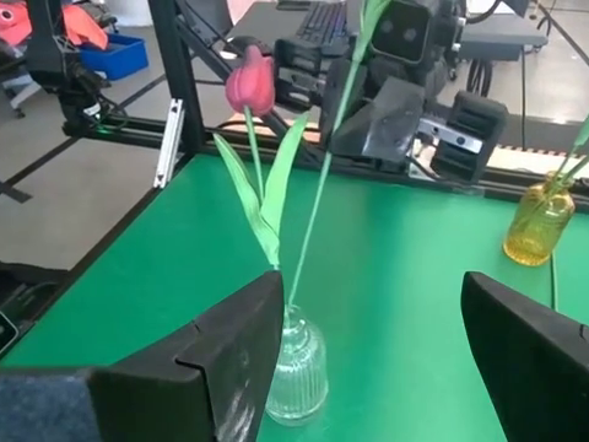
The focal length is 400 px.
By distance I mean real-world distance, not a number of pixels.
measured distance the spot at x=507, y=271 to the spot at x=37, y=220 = 204 centimeters.
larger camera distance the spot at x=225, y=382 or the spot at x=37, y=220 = The spot at x=37, y=220.
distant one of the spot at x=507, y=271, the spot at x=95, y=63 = The spot at x=95, y=63.
